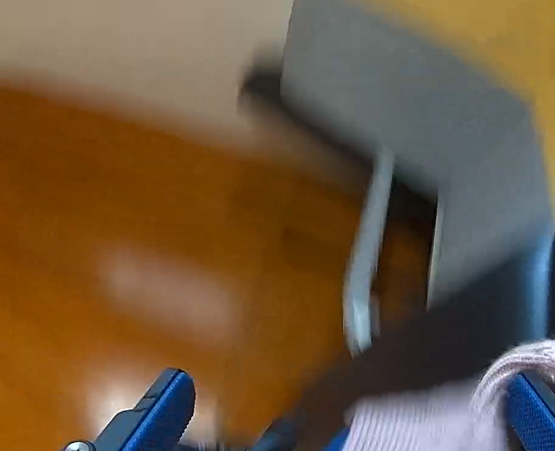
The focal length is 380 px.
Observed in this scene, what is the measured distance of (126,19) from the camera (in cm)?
107.2

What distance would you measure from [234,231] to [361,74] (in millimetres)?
780

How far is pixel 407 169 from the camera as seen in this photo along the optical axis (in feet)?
2.973

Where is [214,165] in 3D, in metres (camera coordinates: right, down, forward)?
(-0.258, -0.240, 1.493)

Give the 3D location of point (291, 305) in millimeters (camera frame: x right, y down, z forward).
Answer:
(45, 272, 1269)

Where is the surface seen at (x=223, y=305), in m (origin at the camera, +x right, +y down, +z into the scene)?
(-0.187, 0.262, 1.244)

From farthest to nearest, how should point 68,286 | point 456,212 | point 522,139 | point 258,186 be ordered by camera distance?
1. point 258,186
2. point 68,286
3. point 456,212
4. point 522,139

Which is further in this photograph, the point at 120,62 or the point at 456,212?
the point at 120,62

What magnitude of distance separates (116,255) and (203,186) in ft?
1.393

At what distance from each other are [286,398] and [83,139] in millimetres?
1327

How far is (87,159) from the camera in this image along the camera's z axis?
1431 millimetres

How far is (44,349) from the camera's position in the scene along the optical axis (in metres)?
1.075

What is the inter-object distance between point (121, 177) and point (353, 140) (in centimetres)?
94.5

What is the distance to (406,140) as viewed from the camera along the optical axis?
2.741 ft

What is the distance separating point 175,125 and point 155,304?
76.1 cm

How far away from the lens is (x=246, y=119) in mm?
1374

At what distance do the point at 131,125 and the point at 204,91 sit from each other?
0.433m

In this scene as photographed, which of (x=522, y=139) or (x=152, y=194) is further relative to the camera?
(x=152, y=194)

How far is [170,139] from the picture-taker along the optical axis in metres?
1.525

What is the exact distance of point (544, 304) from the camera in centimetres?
16.8

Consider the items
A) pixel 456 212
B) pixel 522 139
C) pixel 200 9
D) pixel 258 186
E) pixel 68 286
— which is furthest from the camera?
pixel 258 186

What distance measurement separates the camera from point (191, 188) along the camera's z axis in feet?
4.700
